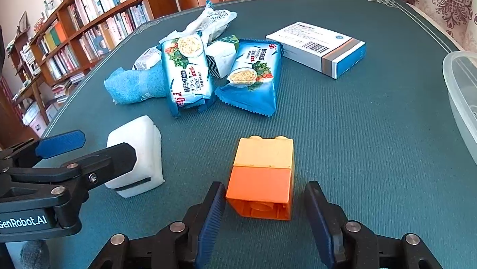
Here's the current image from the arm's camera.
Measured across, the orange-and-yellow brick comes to 0.032 metres.
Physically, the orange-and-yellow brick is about 0.047 metres in length.
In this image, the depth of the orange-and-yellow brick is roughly 0.100 metres.
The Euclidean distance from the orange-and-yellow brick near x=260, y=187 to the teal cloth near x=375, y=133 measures 0.103 metres.
